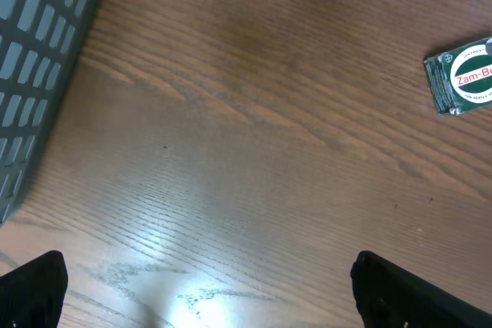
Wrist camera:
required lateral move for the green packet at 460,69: Right.
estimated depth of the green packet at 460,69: 28.5 centimetres.
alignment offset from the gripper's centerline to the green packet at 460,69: 24.7 centimetres right, 3.0 centimetres up.
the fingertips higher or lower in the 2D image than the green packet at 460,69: Lower.
